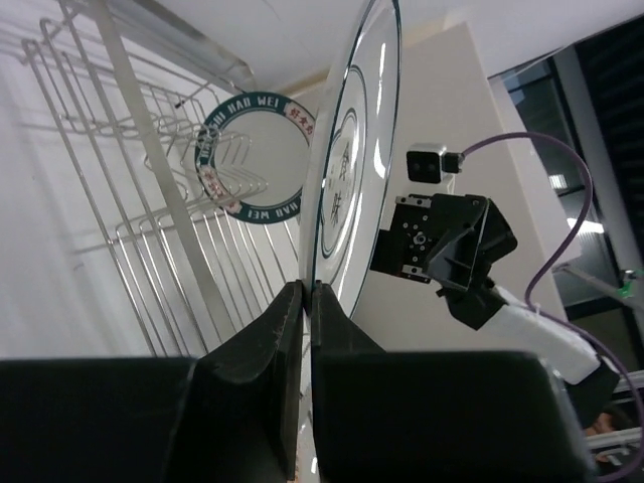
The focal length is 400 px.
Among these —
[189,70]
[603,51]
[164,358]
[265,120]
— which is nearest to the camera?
[164,358]

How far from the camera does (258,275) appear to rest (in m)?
0.627

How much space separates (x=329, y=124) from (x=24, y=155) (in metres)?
0.293

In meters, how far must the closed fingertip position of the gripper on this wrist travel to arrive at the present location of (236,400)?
0.103

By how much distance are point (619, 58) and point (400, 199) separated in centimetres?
429.2

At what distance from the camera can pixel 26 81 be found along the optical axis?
0.326 meters

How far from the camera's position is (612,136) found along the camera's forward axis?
386.7cm

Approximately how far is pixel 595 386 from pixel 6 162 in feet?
2.345

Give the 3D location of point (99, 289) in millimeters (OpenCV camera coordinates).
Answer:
(-189, 40, 327)

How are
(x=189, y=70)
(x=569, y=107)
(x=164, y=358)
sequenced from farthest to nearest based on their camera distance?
(x=569, y=107) > (x=189, y=70) > (x=164, y=358)

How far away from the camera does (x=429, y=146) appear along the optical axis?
0.457 m

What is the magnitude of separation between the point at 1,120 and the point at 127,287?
15.9 centimetres

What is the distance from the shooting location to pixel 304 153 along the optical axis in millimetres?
554

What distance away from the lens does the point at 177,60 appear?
0.590 metres

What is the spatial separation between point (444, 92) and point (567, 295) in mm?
3761

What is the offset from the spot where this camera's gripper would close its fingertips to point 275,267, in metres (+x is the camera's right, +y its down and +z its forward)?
(-0.083, 0.026, 0.553)

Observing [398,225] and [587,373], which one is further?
[587,373]

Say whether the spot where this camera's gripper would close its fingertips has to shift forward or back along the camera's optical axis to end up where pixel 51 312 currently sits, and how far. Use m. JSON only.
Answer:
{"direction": "forward", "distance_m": 0.131}

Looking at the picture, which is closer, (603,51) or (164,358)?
(164,358)

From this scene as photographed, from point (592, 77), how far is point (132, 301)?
15.880 feet

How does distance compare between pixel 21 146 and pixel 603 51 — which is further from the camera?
pixel 603 51

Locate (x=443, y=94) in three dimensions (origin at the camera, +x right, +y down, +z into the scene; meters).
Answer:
(0.318, -0.400, 1.062)

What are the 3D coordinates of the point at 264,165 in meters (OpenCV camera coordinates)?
(-0.086, -0.106, 0.550)

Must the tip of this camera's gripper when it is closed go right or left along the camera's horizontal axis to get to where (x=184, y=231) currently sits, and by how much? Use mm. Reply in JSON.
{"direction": "left", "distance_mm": 96}

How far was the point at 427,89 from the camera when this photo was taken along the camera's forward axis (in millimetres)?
1070

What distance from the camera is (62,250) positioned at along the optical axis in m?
0.305

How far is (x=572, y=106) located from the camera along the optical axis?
13.157ft
